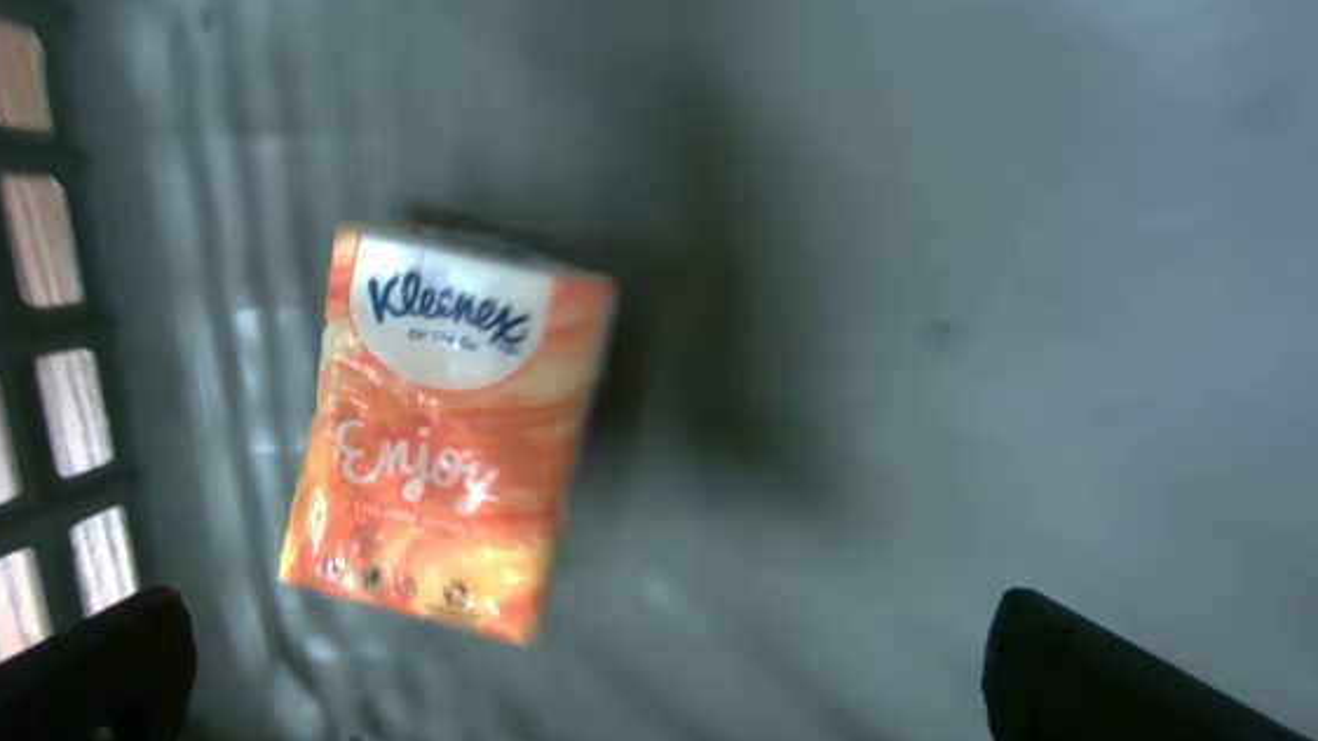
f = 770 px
Planning a pinch grasp on the small orange packet: how wide is it?
4.7 cm.
